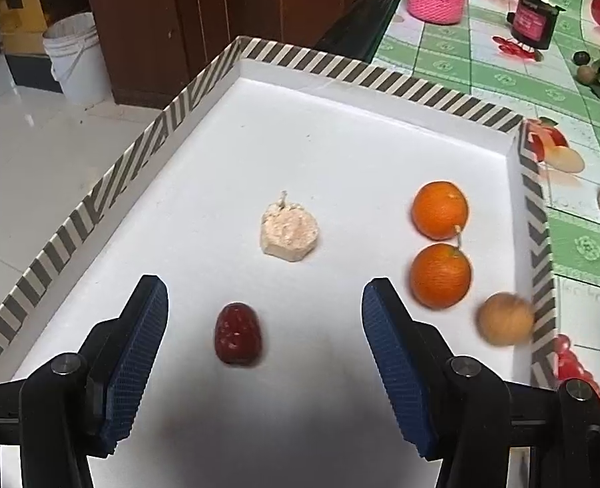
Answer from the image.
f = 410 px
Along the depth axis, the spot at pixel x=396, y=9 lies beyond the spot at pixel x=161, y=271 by 27 cm.
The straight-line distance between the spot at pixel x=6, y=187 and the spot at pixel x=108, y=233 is 152 cm.
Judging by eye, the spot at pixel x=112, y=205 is 19 cm from the camera.
